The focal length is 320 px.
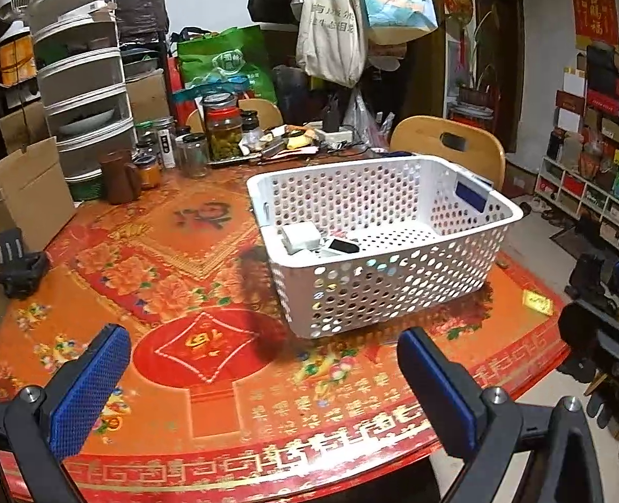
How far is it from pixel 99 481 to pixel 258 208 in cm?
34.7

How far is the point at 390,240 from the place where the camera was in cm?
49.9

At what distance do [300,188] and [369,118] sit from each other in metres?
0.78

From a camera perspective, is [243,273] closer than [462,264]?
No

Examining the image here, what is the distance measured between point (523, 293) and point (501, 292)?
41 mm

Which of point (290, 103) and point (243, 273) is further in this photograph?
point (290, 103)

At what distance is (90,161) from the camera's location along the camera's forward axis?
67.3cm

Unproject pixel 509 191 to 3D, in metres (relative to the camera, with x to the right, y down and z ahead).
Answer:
(2.019, -0.560, 2.645)

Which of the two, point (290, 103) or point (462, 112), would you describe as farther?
point (462, 112)

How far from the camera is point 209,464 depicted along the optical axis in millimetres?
229

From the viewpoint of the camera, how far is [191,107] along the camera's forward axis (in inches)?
47.94

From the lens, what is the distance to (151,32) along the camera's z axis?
3.043 feet

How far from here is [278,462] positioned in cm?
23.6

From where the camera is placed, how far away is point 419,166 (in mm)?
494

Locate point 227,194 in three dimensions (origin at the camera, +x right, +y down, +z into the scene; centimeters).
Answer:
(-18.5, -12.9, 68.9)

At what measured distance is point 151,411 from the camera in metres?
0.27

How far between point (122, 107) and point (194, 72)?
60.5 cm
